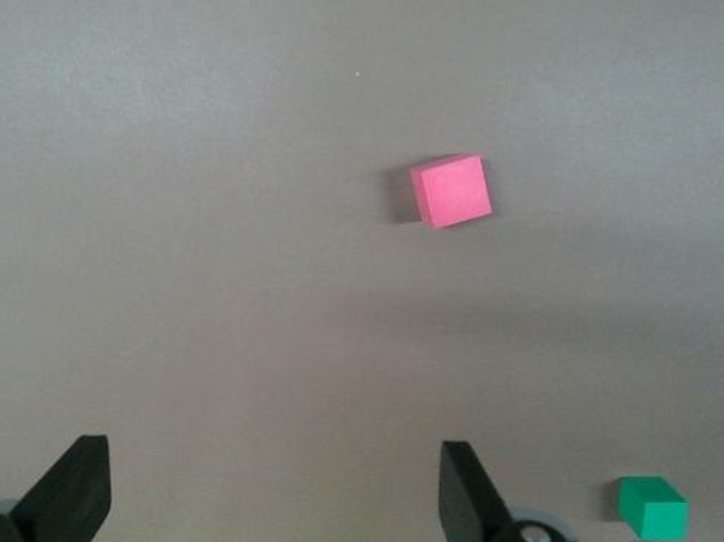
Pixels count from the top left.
Operator: Suppose the pink cube at (449, 184) is rotated so it points at the green cube at (652, 507). Does it then point left or right in the camera's view?
Robot: right
Operator: If the camera had to face away from the green cube at (652, 507), which way would it rotate, right or left?
Robot: left
Operator: Ranked by vertical place in the image, with rank 1 nearest the top edge, which of the green cube at (652, 507) or the pink cube at (449, 184) has the higher-numbered rank?
Robot: the green cube
